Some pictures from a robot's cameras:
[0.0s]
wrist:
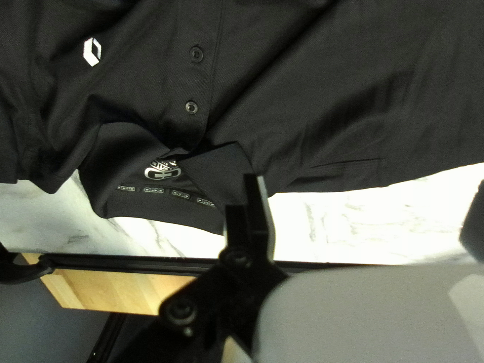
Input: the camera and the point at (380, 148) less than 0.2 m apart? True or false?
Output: False.
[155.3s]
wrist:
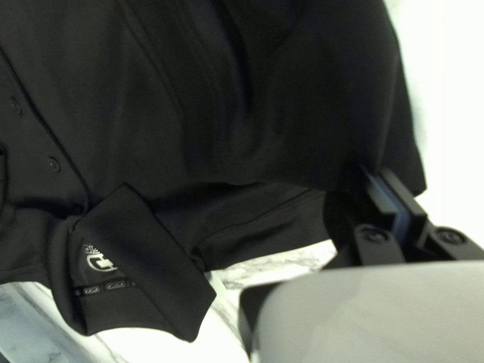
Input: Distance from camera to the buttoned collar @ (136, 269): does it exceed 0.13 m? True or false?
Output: True.
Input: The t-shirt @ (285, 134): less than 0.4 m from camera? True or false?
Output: True.
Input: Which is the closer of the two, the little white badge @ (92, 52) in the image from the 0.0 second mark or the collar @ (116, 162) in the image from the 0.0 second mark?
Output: The little white badge, I think.
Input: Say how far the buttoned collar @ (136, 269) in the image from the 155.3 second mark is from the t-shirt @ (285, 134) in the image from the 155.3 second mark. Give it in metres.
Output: They're about 0.138 m apart.
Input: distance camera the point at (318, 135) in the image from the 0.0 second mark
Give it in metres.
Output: Looks like 0.325 m.
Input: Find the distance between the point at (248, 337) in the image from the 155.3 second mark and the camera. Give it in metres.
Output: I'd estimate 0.090 m.
